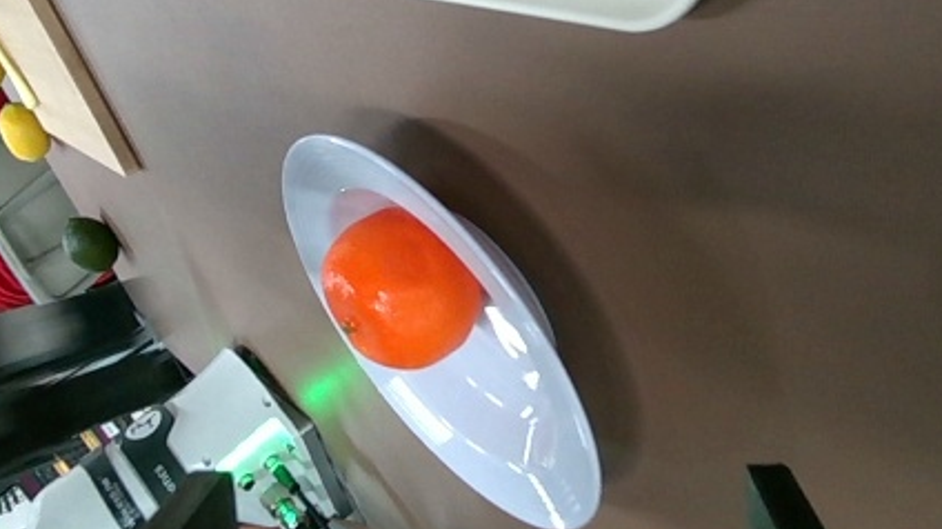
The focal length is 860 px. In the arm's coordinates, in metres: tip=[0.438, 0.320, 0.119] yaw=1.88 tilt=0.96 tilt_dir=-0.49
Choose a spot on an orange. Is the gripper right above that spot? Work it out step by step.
Orange: at (403, 301)
Where the gripper would land: (828, 177)
Gap right in the picture: about -0.145 m
Gap up in the picture: about -0.133 m
Picture right, in the arm's axes = (cos(yaw), sin(yaw)) = (cos(1.88), sin(1.88)) = (-0.304, 0.953)
Picture up, in the arm's axes = (-sin(yaw), cos(yaw)) = (-0.953, -0.304)
Move = gap right * picture right + gap up * picture up = -0.145 * (-0.304, 0.953) + (-0.133) * (-0.953, -0.304) = (0.171, -0.098) m
Goal = tip + move = (0.438, 0.320) + (0.171, -0.098) = (0.609, 0.222) m
Length of the move = sqrt(0.171^2 + (-0.098)^2) = 0.197 m
Lined up (within 0.02 m)? 0.197 >= 0.02, so no
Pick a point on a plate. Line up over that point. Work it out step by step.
Plate: at (496, 407)
Where the gripper would land: (828, 177)
Gap right in the picture: about -0.126 m
Gap up in the picture: about -0.228 m
Picture right, in the arm's axes = (cos(yaw), sin(yaw)) = (cos(1.88), sin(1.88)) = (-0.304, 0.953)
Picture up, in the arm's axes = (-sin(yaw), cos(yaw)) = (-0.953, -0.304)
Move = gap right * picture right + gap up * picture up = -0.126 * (-0.304, 0.953) + (-0.228) * (-0.953, -0.304) = (0.256, -0.051) m
Goal = tip + move = (0.438, 0.320) + (0.256, -0.051) = (0.694, 0.269) m
Length of the move = sqrt(0.256^2 + (-0.051)^2) = 0.261 m
Already lined up (within 0.02 m)? 0.261 >= 0.02, so no
